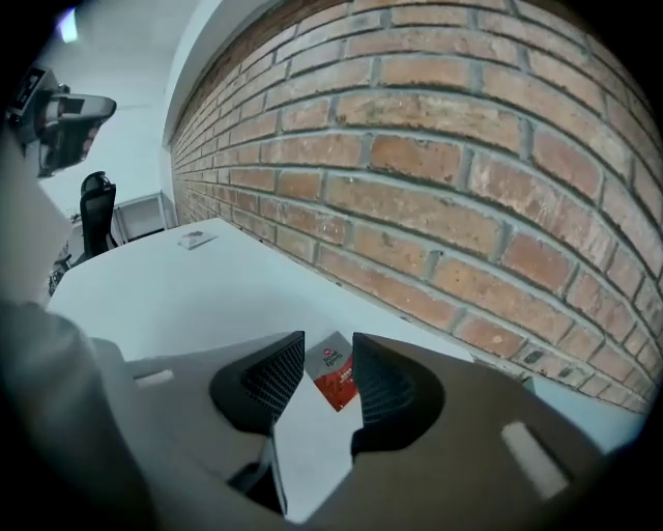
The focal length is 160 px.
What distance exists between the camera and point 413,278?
0.627ft

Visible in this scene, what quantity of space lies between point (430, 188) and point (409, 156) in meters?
0.045

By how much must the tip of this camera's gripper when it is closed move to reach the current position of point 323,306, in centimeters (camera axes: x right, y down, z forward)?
(-0.4, 1.4, 11.9)

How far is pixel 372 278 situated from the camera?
0.227 metres

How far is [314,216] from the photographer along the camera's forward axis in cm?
25.2

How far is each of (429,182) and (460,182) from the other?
35 mm

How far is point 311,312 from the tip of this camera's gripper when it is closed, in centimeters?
11.0

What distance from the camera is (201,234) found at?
13.91 inches

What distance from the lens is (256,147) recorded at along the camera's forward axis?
27.9 cm

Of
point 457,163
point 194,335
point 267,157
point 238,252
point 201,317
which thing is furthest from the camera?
point 238,252

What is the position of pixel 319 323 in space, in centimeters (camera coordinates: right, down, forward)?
(-1.6, 8.2, 19.9)

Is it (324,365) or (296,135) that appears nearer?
(324,365)

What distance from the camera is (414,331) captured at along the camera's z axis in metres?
0.198

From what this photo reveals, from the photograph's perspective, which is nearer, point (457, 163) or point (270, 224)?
point (457, 163)

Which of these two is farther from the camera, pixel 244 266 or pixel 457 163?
pixel 244 266

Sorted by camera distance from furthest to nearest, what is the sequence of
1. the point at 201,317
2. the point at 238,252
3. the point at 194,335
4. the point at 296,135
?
the point at 238,252 → the point at 296,135 → the point at 201,317 → the point at 194,335

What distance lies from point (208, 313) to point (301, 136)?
1.006 ft

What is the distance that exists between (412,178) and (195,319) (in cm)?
32.9

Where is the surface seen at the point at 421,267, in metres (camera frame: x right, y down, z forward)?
(0.115, 0.007, 0.182)

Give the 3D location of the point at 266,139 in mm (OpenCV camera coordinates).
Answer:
(-132, -250, 256)

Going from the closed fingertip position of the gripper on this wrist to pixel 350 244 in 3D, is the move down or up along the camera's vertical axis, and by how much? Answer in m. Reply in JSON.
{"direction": "up", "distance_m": 0.079}

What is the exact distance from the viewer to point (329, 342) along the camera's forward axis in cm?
17.5

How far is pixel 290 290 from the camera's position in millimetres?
244

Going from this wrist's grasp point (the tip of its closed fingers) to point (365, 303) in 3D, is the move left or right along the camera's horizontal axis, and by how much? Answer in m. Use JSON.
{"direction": "right", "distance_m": 0.061}

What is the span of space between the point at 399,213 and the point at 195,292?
1.059ft

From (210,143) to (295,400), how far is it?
764 millimetres

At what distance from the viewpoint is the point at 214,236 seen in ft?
1.189
